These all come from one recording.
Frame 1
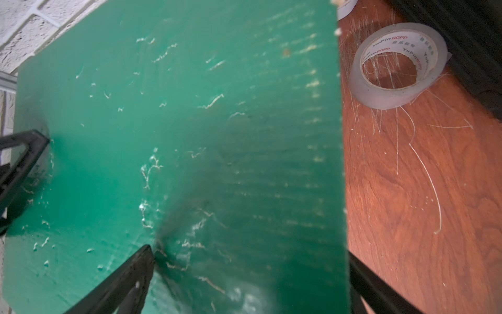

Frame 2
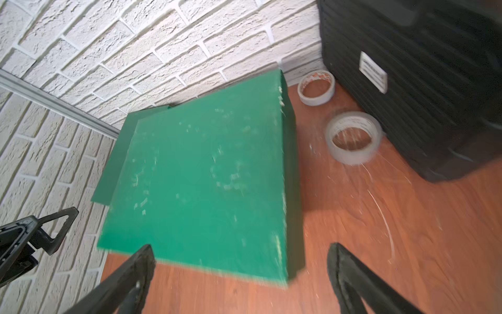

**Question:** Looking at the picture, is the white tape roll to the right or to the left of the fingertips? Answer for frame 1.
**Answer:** right

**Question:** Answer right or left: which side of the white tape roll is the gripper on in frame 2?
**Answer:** left

